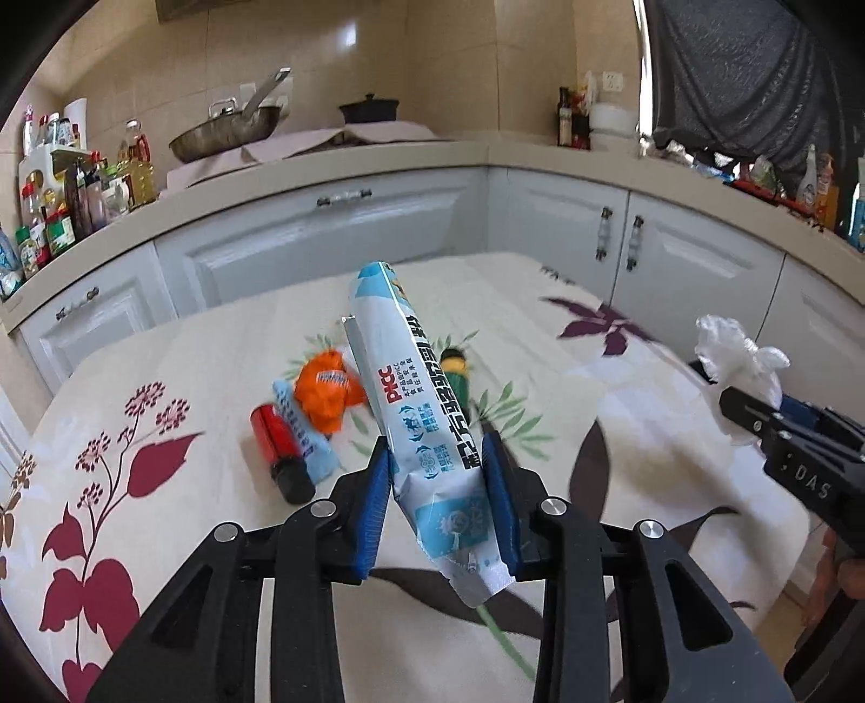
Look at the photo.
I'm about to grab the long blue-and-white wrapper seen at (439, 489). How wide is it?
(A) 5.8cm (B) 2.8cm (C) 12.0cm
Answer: (B) 2.8cm
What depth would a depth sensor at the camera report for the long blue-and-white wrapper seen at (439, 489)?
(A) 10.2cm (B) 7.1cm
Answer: (A) 10.2cm
